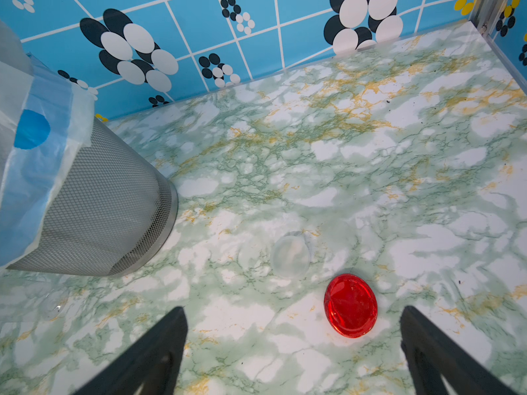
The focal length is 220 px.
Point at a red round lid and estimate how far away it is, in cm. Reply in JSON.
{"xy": [350, 304], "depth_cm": 26.3}
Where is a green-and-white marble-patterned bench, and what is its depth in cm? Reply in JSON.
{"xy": [438, 171], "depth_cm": 32.2}
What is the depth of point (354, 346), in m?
0.252
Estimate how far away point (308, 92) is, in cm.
45.7
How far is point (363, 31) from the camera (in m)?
0.481
